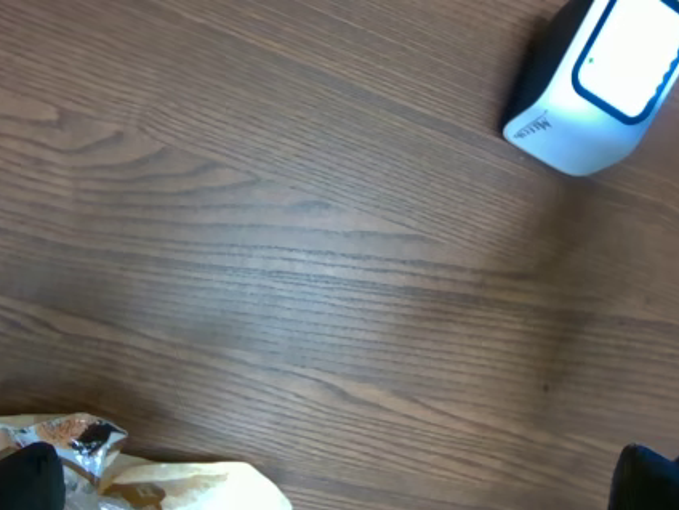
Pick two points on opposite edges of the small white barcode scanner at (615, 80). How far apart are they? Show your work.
Actual span ≈ 10.4 cm
Edges: (542, 37), (659, 106)
Span in the image = sqrt((659 - 542)^2 + (106 - 37)^2) = 136 px
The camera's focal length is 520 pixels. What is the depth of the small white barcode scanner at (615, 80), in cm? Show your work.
Distance from the camera = focal length * actual span / span in the image = 520 * 10.4 / 136 = 39.8 cm
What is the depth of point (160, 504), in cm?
30.1
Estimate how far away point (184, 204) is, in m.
0.35
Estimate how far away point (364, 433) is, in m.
0.39
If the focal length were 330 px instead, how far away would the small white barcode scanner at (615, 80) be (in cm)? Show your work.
Distance from the camera = focal length * actual span / span in the image = 330 * 10.4 / 136 = 25.2 cm
